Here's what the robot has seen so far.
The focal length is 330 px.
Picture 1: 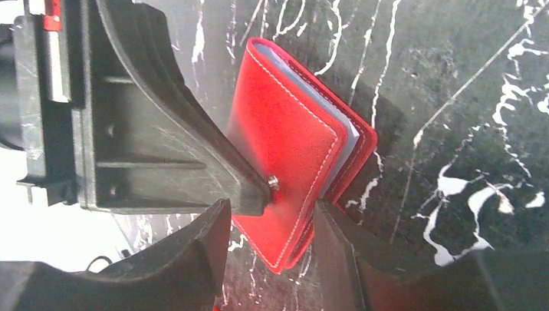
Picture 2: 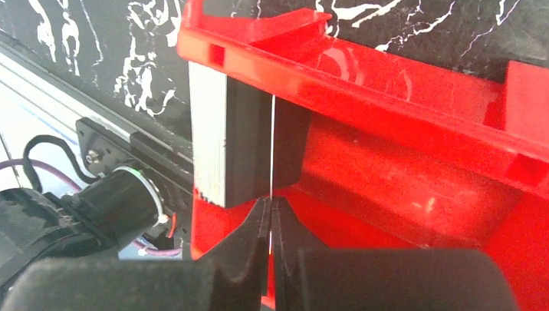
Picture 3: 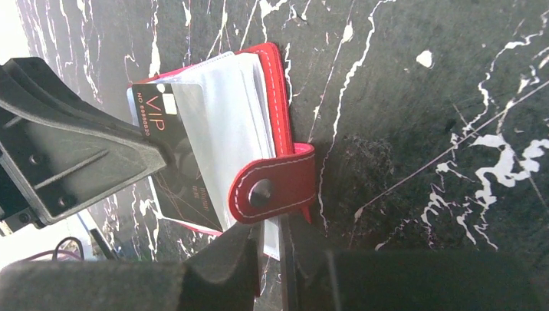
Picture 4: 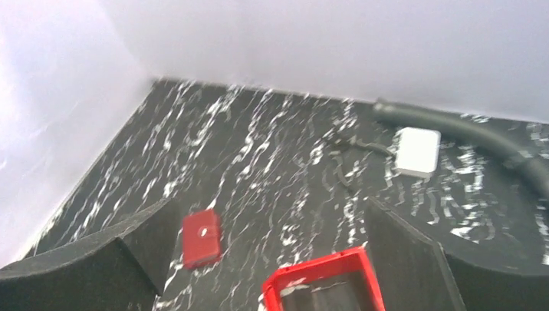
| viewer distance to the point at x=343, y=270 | 543 mm. |
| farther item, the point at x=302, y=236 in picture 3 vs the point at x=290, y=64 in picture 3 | The point at x=290, y=64 in picture 3. |
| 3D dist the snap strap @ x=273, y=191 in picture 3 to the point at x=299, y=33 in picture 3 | 59 mm. |
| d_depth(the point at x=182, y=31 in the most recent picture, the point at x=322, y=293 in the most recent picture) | 295 mm. |
